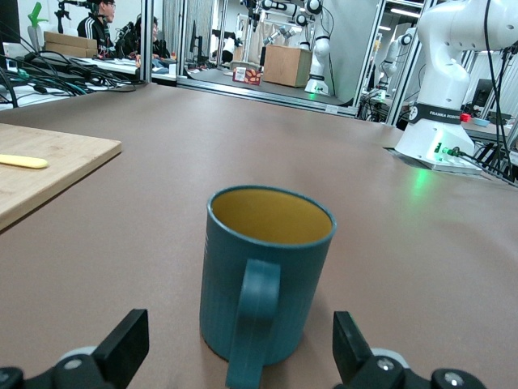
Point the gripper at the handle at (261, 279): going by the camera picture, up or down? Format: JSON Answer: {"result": "up"}
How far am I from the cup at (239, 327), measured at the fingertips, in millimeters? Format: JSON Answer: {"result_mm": 12}
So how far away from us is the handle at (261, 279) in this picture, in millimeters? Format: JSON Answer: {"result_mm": 152}
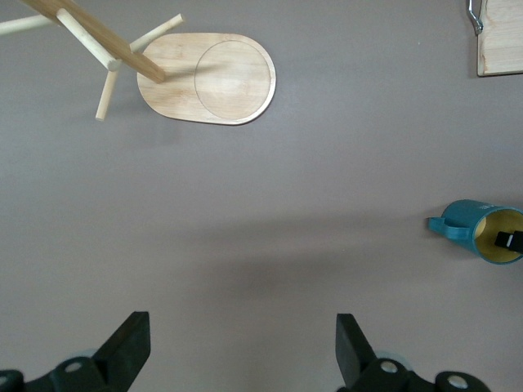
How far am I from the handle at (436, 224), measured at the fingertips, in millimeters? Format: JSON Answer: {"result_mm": 429}
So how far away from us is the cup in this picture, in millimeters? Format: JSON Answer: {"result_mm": 439}
